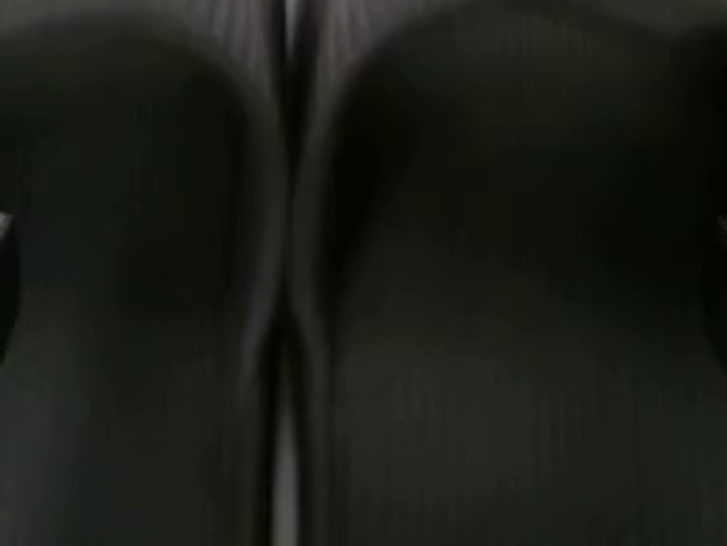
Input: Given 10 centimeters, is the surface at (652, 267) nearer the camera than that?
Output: No
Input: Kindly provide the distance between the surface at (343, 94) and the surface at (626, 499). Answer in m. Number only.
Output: 0.070
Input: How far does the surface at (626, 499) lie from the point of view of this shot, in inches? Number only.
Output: 5.2
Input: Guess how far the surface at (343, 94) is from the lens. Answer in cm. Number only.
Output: 13.2
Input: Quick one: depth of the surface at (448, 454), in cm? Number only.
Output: 13.3
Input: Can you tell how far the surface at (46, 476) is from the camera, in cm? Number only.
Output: 13.0
